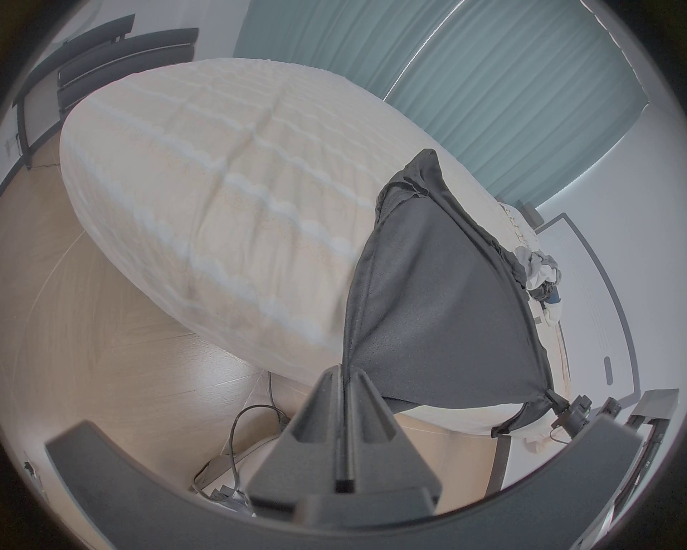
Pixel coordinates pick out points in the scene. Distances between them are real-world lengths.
The distance from point (x=259, y=217) to point (x=510, y=304) is 17.2 in.
From the viewpoint of this photo, point (x=510, y=304) is 11.3 in away.
Measured from the camera, point (x=259, y=217) is 5.3 in away.
Point (x=240, y=361) has a depth from the camera of 15.7 in.
The range from the camera to point (x=438, y=327) is 6.5 in.
Judging by eye, point (x=391, y=245) is 7.2 in from the camera.
Point (x=240, y=361) lies at a distance from point (x=438, y=327) of about 17.6 in.
